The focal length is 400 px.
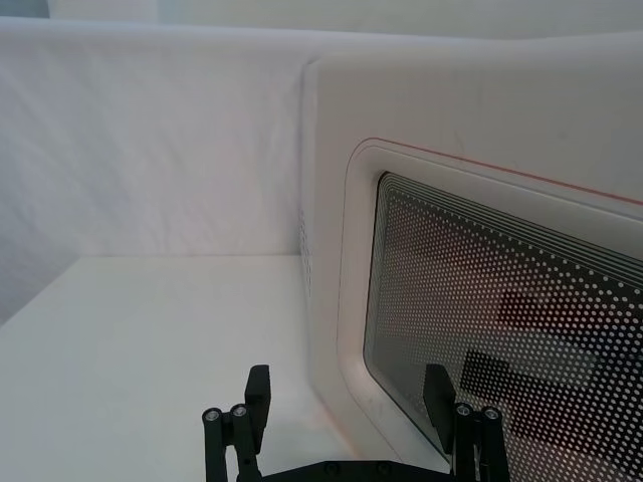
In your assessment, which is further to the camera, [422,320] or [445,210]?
[422,320]

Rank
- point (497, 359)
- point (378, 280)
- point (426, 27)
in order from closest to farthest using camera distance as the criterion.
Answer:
point (497, 359) → point (378, 280) → point (426, 27)

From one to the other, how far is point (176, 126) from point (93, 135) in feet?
0.336

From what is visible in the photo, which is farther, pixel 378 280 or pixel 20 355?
pixel 20 355

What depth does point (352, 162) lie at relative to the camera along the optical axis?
216 mm

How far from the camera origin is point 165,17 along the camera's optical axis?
20.74 inches

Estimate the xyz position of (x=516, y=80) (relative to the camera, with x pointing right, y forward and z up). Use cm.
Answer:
(5.9, 12.1, 4.9)

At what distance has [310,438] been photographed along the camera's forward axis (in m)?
0.286

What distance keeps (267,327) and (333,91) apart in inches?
10.51

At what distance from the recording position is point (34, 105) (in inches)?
18.62

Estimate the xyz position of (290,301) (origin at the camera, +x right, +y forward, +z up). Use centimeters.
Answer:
(-4.0, 46.4, -7.0)

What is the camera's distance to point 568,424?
0.138 m

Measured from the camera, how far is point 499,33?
599mm

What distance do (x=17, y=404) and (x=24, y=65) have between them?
1.236 feet

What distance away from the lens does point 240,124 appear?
0.507 metres

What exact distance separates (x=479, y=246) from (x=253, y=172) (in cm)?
41.7

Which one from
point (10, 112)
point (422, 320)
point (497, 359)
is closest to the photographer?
point (497, 359)

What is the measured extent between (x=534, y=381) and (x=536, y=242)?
5.3 centimetres

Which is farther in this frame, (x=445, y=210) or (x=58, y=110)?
(x=58, y=110)

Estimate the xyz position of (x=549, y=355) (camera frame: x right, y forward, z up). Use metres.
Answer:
(0.079, 0.140, -0.041)

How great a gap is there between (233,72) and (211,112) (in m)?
0.056

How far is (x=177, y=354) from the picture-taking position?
37.0 cm

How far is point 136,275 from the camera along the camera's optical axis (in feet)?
1.670
